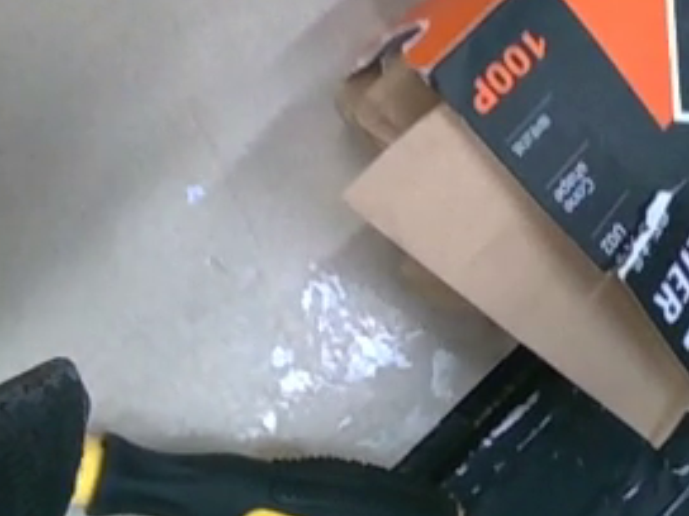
**Are the camera and pixel 305,337 separated by more than 6.2 inches?**
yep

**Estimate the distance from the camera to pixel 241,170. No need to be exact. Reply in plain English.**
The z-distance from the camera to pixel 241,170 is 12 inches.

**Depth estimate for pixel 214,471, please. No need to be exact. Reply in plain English.**
From the look of it, pixel 214,471 is 11 inches from the camera.

